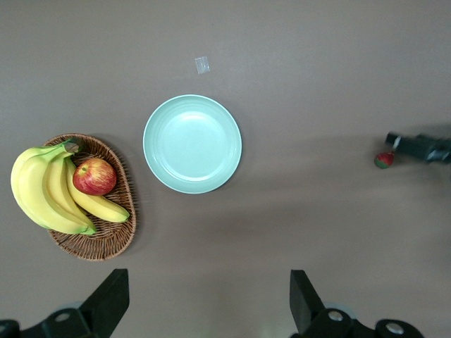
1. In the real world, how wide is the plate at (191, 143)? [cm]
approximately 19.9 centimetres
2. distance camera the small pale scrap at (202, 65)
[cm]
approximately 53.5 centimetres
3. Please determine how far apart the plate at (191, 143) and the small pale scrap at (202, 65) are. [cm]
approximately 15.4 centimetres
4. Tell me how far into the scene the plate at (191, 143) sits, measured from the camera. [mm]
approximately 561 millimetres
